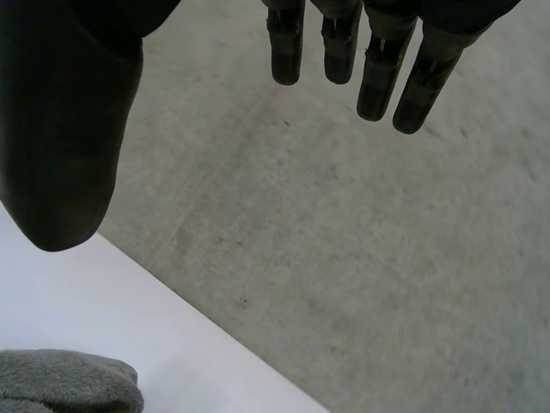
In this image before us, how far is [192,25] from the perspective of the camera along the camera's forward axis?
708mm

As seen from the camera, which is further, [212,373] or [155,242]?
[155,242]

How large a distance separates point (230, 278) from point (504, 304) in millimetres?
521

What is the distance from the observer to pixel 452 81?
0.63 metres

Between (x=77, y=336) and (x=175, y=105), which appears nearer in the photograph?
(x=77, y=336)

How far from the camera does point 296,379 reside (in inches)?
26.78

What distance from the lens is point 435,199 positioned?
2.089 feet

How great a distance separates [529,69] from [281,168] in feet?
1.60

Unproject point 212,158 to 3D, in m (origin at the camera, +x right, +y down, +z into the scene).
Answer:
(-0.123, -0.093, 0.702)

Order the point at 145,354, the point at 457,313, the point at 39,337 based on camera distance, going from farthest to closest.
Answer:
the point at 457,313
the point at 145,354
the point at 39,337

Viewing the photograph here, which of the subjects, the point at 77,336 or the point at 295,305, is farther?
the point at 295,305

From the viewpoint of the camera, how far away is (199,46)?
2.314 ft

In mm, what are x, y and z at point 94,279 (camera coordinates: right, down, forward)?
(-308, 131, 585)

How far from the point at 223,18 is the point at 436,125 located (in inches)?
18.76

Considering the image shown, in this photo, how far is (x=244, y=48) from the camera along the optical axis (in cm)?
69.1

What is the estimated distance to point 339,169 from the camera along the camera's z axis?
664 mm

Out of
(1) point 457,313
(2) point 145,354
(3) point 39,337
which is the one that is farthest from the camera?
(1) point 457,313

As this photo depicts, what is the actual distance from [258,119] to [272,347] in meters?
0.46

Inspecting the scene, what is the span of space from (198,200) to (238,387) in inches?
14.12

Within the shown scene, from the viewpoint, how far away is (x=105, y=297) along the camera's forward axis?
558 millimetres

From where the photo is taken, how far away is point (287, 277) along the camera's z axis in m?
0.68

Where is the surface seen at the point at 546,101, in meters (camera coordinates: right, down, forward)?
(0.497, -0.184, 0.606)

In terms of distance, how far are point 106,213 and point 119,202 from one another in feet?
0.13
